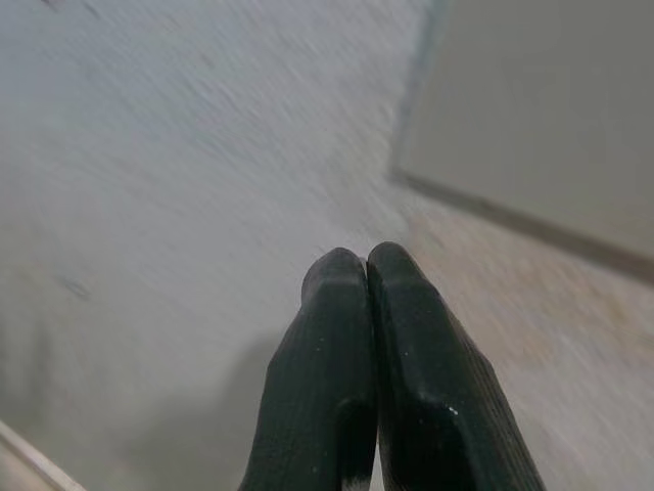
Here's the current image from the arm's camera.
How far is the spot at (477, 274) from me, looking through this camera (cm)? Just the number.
13.0

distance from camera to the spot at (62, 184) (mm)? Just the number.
210

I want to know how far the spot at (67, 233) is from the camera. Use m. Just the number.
0.226

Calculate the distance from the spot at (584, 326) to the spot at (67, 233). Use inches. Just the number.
9.5

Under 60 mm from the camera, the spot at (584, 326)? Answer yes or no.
No.

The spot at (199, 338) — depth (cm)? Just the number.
20.8

